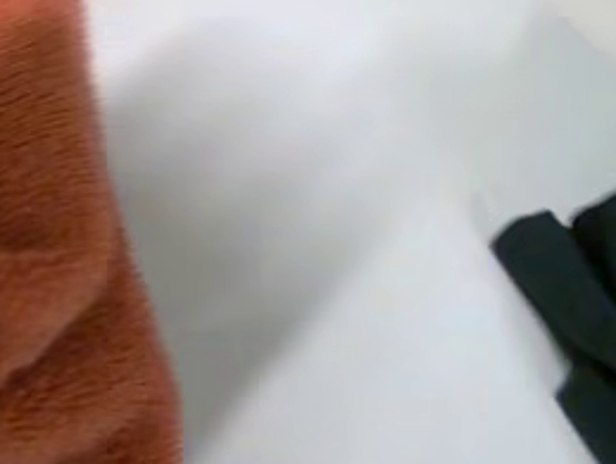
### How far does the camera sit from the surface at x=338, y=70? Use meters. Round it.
about 0.35 metres

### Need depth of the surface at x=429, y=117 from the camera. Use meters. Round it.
about 0.36 metres

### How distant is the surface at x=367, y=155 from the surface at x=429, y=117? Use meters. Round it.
about 0.05 metres

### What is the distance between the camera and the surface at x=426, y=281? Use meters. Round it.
about 0.31 metres

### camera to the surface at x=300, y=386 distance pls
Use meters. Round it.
about 0.26 metres

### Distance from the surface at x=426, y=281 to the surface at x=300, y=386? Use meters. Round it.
about 0.07 metres

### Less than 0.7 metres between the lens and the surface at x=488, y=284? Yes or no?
yes

